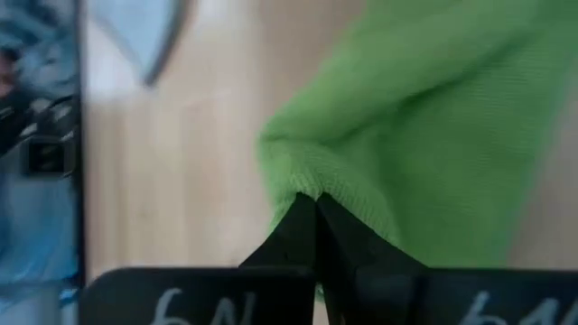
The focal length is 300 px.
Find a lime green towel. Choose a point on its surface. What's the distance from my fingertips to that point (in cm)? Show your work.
Where the fingertips would meet: at (318, 213), depth ≈ 10.9 cm
Lime green towel: at (410, 134), depth ≈ 13.0 cm
Ahead = object depth − fingertip depth = 13.0 − 10.9 = 2.1 cm
Right of the fingertips ≈ 4.3 cm
Down from the fingertips ≈ -3.1 cm
Total distance = √(ahead² + right² + down²) = √(2.1² + 4.3² + (-3.1)²) = 5.7 cm
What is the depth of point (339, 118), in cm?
12.8
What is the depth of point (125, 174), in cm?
29.8
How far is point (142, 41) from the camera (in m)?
0.28
